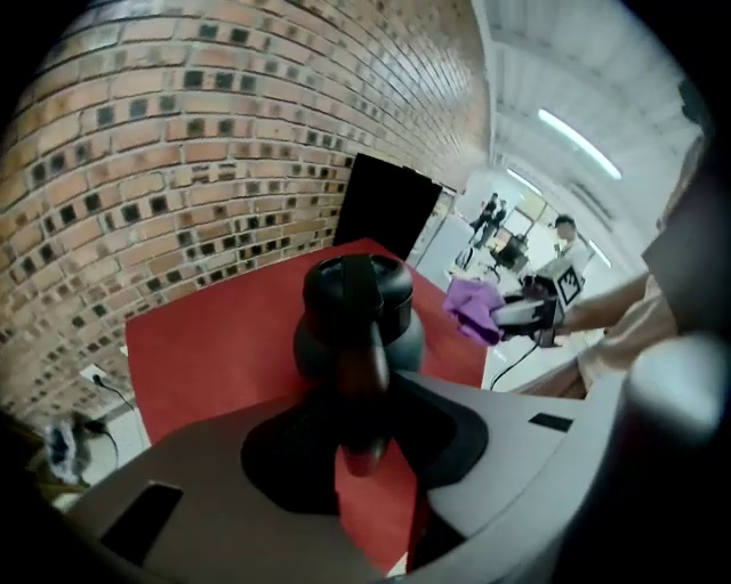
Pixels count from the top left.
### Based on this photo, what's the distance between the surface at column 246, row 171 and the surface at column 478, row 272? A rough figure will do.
Estimated: 425 centimeters.

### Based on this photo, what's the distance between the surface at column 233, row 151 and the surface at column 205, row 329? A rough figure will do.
Estimated: 46 centimeters.

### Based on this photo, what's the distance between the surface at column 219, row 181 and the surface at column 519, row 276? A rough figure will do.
Estimated: 553 centimeters.

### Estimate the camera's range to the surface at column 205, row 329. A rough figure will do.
The camera is 25 centimeters from the surface at column 205, row 329.

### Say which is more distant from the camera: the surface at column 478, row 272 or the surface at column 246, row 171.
Looks like the surface at column 478, row 272.

